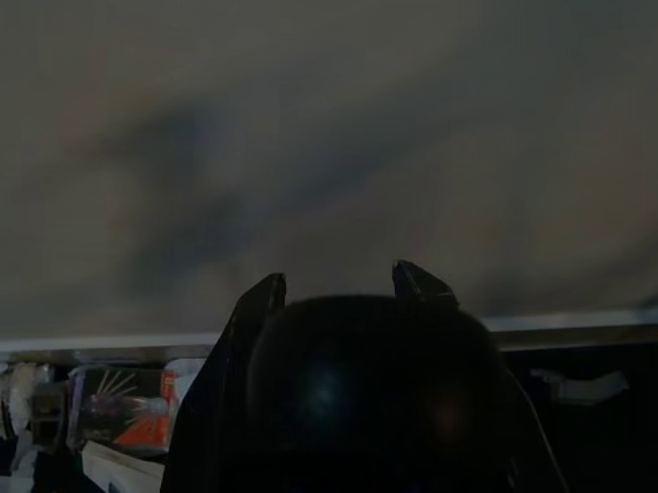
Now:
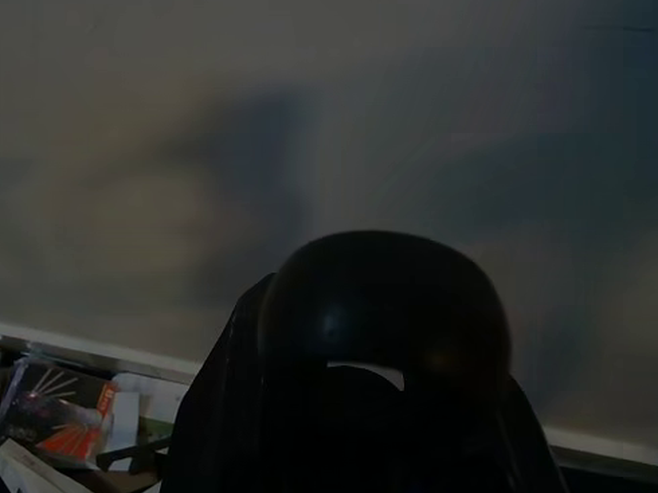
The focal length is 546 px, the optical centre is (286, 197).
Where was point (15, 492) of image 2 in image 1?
[107, 487]
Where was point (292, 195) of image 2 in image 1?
[347, 147]
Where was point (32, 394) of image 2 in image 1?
[97, 397]
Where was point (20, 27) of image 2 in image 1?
[101, 42]
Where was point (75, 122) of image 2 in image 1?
[146, 122]
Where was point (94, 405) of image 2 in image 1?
[157, 393]
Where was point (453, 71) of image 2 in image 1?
[495, 7]
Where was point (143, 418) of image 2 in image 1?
hidden
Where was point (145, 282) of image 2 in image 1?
[200, 262]
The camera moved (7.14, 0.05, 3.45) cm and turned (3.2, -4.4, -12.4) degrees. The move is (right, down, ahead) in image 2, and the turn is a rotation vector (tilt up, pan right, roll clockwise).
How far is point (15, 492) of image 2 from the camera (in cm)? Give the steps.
Same point in image 1: (107, 487)
Lens distortion: small
Corrected for the turn = (107, 487) rotated by (-3.2, 4.4, 12.4) degrees = (87, 477)
Shift in x = 87 − 15 = 72 px
Pixels from centre = 87 − 286 = -199 px
Depth = (focal length × move right − pixels from centre × move ahead) ÷ shift = (546 × 7.14 − (-199) × 3.45) ÷ 72 = (3898.44 − (-686.55)) ÷ 72 = 4584.99 ÷ 72 = 63.7 cm
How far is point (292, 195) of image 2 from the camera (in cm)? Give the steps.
Same point in image 1: (347, 147)
Lens distortion: small
Corrected for the turn = (347, 147) rotated by (-3.2, 4.4, 12.4) degrees = (396, 196)
Shift in x = 396 − 292 = 104 px
Pixels from centre = 396 − 286 = 110 px
Depth = (focal length × move right − pixels from centre × move ahead) ÷ shift = (546 × 7.14 − 110 × 3.45) ÷ 104 = (3898.44 − 379.5) ÷ 104 = 3518.94 ÷ 104 = 33.8 cm
